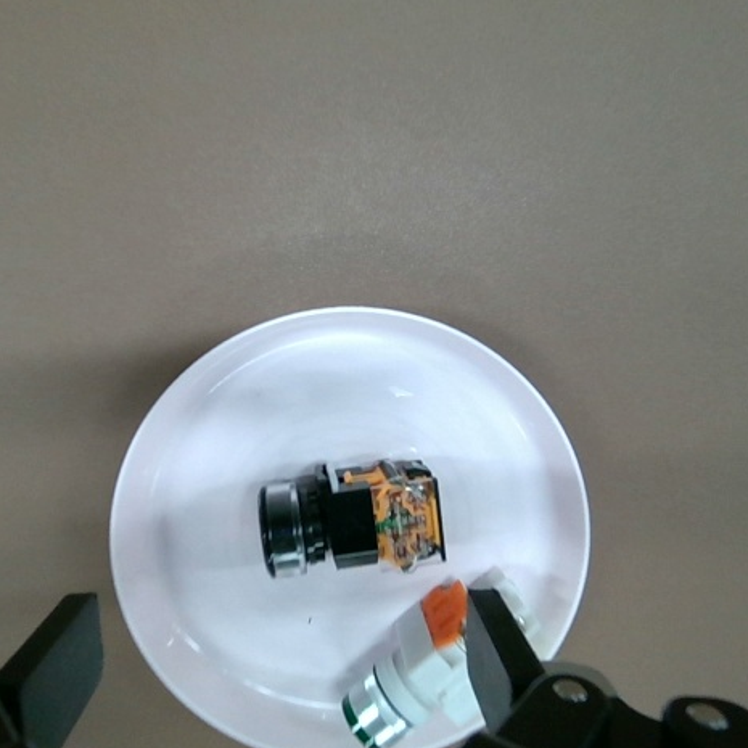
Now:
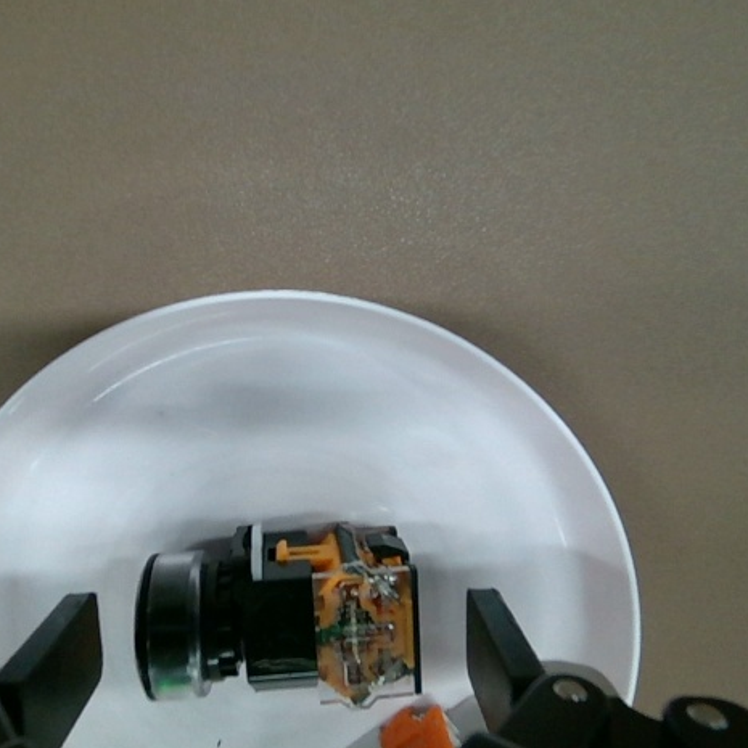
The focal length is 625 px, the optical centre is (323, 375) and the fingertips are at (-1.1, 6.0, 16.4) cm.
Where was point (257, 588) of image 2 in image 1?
[335, 498]
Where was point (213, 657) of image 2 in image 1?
[311, 546]
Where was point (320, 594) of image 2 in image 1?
[377, 499]
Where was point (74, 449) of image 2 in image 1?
[201, 424]
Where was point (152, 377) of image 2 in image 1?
[250, 370]
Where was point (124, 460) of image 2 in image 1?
[235, 427]
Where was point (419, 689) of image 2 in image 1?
[444, 558]
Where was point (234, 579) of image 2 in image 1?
[319, 496]
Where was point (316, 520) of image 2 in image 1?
[367, 459]
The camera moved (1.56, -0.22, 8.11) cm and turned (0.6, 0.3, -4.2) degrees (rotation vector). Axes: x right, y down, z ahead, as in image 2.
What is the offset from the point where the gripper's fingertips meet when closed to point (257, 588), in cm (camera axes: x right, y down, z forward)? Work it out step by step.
Match in image 1: (335, 498)
Lens distortion: small
Corrected for the turn = (335, 498) rotated by (-0.6, -0.3, 4.2) degrees = (322, 505)
Disparity in y = 505 - 588 = -83 px
Pixels from centre = 505 - 375 = 130 px
Depth = (focal length × move down - pixels from centre × move ahead) / disparity = (625 × (-0.22) - 130 × 8.11) / (-83) = (-137.5 - 1054.3) / (-83) = -1191.8 / (-83) = 14.4 cm
Right of the camera = (x - centre x) × depth / focal length = (257 - 323) × 14.4 / 625 = -1.5 cm
Down from the camera = (y - centre y) × depth / focal length = (588 - 375) × 14.4 / 625 = 4.9 cm
Offset = (right, down, depth) - fingertips = (-1.5, 4.9, 14.4) - (-1.1, 6.0, 16.4) = (-0.4, -1.1, -2.0) cm
Would closing now pinch that exact spot? maybe
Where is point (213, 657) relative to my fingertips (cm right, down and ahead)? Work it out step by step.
Match in image 1: (311, 546)
Lens distortion: small
Corrected for the turn = (311, 546) rotated by (-0.6, -0.3, 4.2) degrees = (295, 552)
Disparity in y = 552 - 657 = -105 px
Pixels from centre = 552 - 375 = 177 px
Depth = (focal length × move down - pixels from centre × move ahead) / disparity = (625 × (-0.22) - 177 × 8.11) / (-105) = (-137.5 - 1435.47) / (-105) = -1572.97 / (-105) = 15.0 cm
Right of the camera = (x - centre x) × depth / focal length = (213 - 323) × 15.0 / 625 = -2.6 cm
Down from the camera = (y - centre y) × depth / focal length = (657 - 375) × 15.0 / 625 = 6.8 cm
Offset = (right, down, depth) - fingertips = (-2.6, 6.8, 15.0) - (-1.1, 6.0, 16.4) = (-1.5, 0.8, -1.4) cm
Would closing now pinch that exact spot? yes
